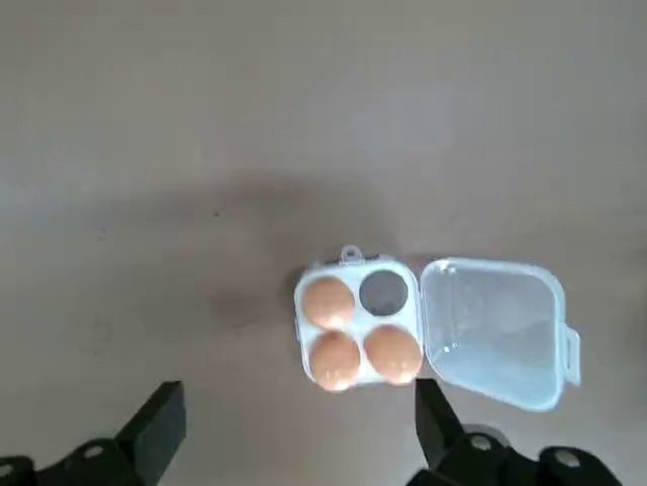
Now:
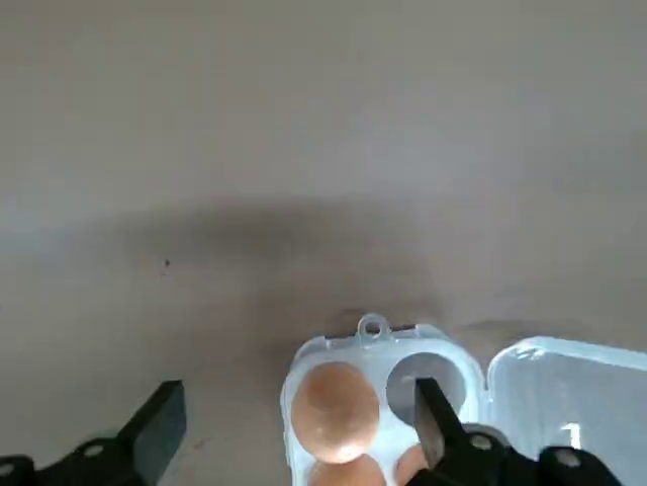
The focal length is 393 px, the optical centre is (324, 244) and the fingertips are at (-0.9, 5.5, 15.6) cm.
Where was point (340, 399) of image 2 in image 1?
[330, 295]
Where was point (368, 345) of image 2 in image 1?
[348, 264]
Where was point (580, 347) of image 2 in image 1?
[481, 263]
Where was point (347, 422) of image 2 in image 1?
[335, 308]
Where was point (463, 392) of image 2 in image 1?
[406, 294]
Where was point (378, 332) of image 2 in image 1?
[354, 255]
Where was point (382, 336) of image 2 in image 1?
[356, 259]
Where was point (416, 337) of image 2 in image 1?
[378, 260]
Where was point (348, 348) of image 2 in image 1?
[335, 266]
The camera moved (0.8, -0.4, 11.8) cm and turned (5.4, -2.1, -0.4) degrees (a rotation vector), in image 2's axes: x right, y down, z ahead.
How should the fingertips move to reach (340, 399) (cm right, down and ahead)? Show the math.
Match in image 1: (330, 295)
Lens distortion: small
Corrected for the turn = (330, 295) rotated by (-5.4, 2.1, 0.4) degrees = (344, 333)
Parallax in y = 333 - 399 = -66 px
Pixels from centre = 333 - 244 = 89 px
Depth = (focal length × move down - pixels from centre × move ahead) / parallax = (393 × (-0.4) - 89 × 11.8) / (-66) = (-157.2 - 1050.2) / (-66) = -1207.4 / (-66) = 18.3 cm
Right of the camera = (x - centre x) × depth / focal length = (340 - 324) × 18.3 / 393 = 0.7 cm
Down from the camera = (y - centre y) × depth / focal length = (399 - 244) × 18.3 / 393 = 7.2 cm
From the fingertips = (right, down, depth) - fingertips = (0.7, 7.2, 18.3) - (-0.9, 5.5, 15.6) = (1.6, 1.7, 2.7) cm
Would closing now pinch that exact spot? no
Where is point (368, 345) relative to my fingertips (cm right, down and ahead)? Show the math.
Match in image 1: (348, 264)
Lens distortion: small
Corrected for the turn = (348, 264) rotated by (-5.4, 2.1, 0.4) degrees = (363, 302)
Parallax in y = 302 - 345 = -43 px
Pixels from centre = 302 - 244 = 58 px
Depth = (focal length × move down - pixels from centre × move ahead) / parallax = (393 × (-0.4) - 58 × 11.8) / (-43) = (-157.2 - 684.4) / (-43) = -841.6 / (-43) = 19.6 cm
Right of the camera = (x - centre x) × depth / focal length = (368 - 324) × 19.6 / 393 = 2.2 cm
Down from the camera = (y - centre y) × depth / focal length = (345 - 244) × 19.6 / 393 = 5.0 cm
From the fingertips = (right, down, depth) - fingertips = (2.2, 5.0, 19.6) - (-0.9, 5.5, 15.6) = (3.1, -0.5, 4.0) cm
Would closing now pinch that exact spot? no
